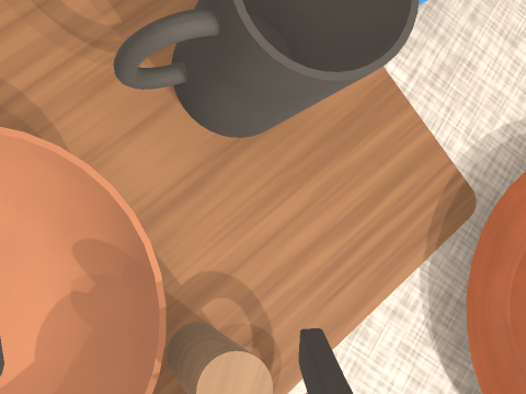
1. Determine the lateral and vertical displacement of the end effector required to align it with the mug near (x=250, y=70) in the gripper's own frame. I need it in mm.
31 to the right / 51 up
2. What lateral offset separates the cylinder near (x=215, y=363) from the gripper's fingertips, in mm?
18 to the right
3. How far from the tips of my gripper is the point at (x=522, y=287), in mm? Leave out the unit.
286
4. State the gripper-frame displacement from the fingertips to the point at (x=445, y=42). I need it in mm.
165 to the right / 57 up / 234 forward
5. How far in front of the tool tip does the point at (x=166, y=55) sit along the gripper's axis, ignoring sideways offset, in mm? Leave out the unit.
189
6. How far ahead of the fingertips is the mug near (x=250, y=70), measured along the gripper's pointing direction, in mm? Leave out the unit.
98
